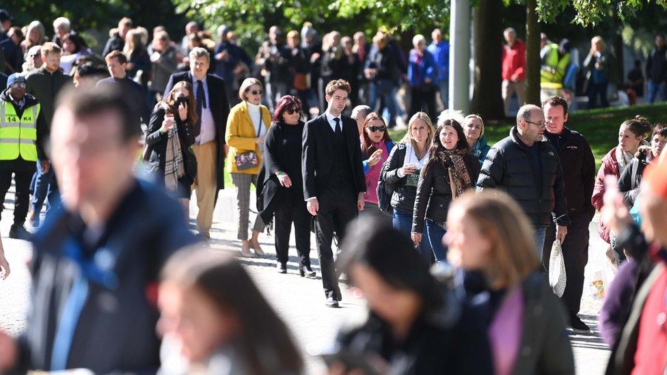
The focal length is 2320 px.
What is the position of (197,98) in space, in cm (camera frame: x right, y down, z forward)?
(-145, -95, 2475)

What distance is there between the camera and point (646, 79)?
2219 inches

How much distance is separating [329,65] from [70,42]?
10782 mm

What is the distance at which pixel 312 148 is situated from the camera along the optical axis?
1995 centimetres

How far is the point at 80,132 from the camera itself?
20.1 ft

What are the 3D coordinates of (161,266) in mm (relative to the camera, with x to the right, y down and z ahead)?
(-453, 207, 6117)

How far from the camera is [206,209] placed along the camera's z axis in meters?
24.9

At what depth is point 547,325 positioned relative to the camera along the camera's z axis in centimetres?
754

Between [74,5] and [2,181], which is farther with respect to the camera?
[74,5]

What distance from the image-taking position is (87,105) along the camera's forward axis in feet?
20.4

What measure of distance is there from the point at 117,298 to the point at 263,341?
77 cm

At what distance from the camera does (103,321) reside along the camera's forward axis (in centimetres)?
613

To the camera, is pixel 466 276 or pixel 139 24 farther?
pixel 139 24

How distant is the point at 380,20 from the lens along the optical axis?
51.2 m

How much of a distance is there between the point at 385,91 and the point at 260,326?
3861 cm

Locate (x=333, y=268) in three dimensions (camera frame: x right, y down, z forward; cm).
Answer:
(0, 68, 1969)

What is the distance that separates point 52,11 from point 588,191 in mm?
48073

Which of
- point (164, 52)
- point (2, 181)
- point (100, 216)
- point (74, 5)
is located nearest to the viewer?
point (100, 216)

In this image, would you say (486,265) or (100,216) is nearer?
(100,216)

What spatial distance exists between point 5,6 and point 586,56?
77.3 ft

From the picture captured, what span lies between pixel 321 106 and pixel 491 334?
1559 inches

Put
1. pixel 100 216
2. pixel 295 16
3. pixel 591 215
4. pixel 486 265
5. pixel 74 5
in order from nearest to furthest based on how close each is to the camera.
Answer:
pixel 100 216 → pixel 486 265 → pixel 591 215 → pixel 295 16 → pixel 74 5

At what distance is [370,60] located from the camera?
44.6 metres
